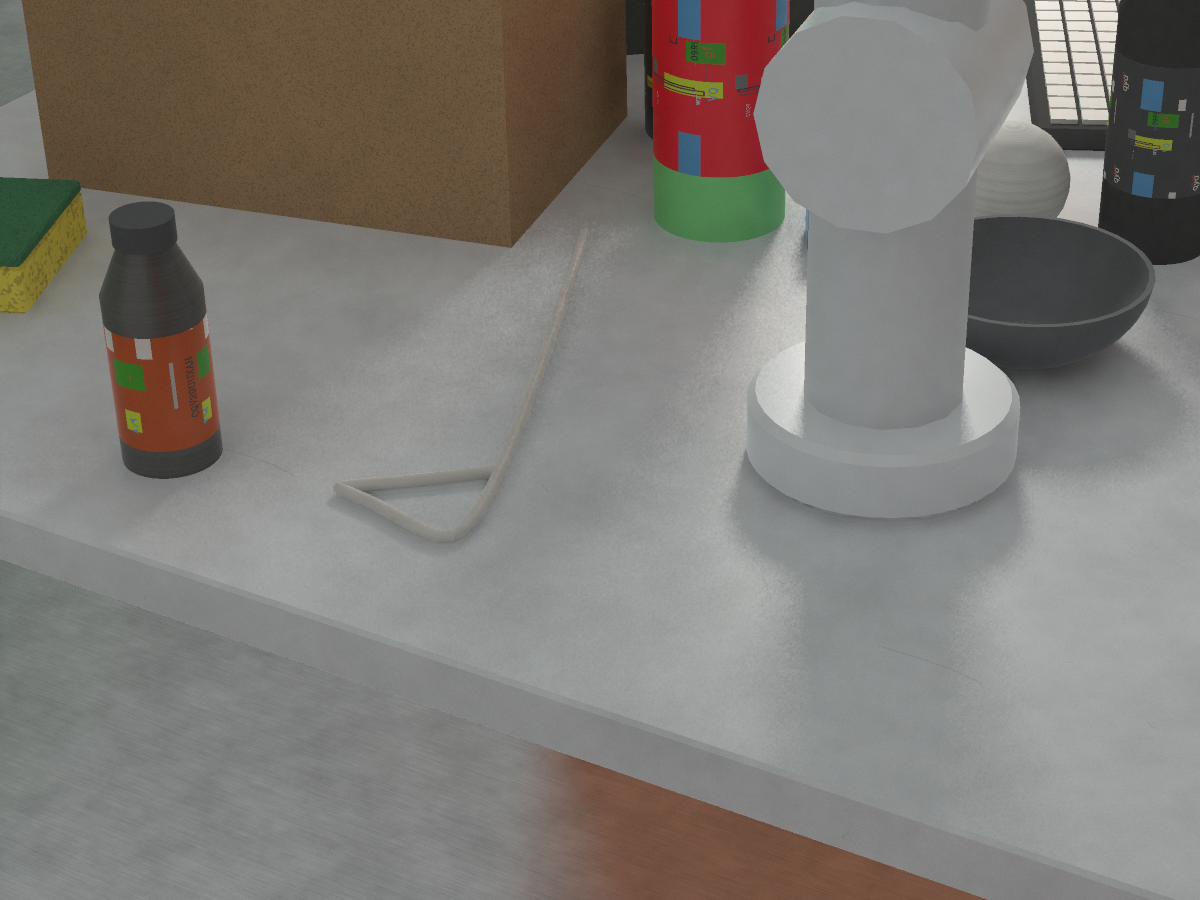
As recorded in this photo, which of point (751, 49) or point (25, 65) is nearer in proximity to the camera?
point (751, 49)

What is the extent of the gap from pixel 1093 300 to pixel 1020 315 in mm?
38

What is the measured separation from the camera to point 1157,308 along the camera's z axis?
1.262m

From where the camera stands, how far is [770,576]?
1050mm

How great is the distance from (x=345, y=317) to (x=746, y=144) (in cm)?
24.2

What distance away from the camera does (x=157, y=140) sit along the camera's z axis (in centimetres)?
138.9

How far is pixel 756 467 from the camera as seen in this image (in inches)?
44.03

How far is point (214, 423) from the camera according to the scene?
1.137 m

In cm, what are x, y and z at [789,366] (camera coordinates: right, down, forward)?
(9.1, -4.0, 114.3)

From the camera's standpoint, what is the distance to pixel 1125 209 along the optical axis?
1299 millimetres

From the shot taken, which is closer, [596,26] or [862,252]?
[862,252]

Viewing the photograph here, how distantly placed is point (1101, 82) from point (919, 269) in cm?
49.8

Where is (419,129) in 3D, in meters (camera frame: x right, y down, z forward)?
(-0.101, -0.179, 1.324)

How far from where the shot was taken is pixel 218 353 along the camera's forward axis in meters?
1.241

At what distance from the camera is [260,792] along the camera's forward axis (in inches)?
89.13

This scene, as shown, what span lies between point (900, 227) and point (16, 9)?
3.390 metres

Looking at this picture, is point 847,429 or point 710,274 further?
point 710,274
